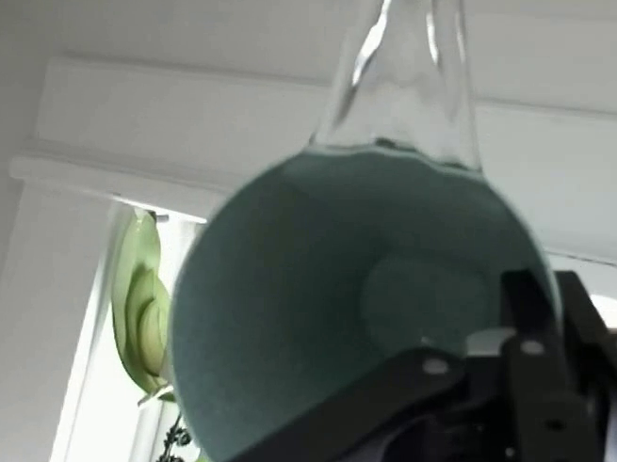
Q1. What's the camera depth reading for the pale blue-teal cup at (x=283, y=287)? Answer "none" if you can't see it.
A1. Its depth is about 19.6 centimeters.

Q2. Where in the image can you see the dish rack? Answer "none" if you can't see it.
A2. none

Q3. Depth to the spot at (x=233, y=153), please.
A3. Approximately 49.2 centimeters.

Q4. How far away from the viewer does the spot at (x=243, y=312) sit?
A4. Its depth is about 18.6 centimeters.

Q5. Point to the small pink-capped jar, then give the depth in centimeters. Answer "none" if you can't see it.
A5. none

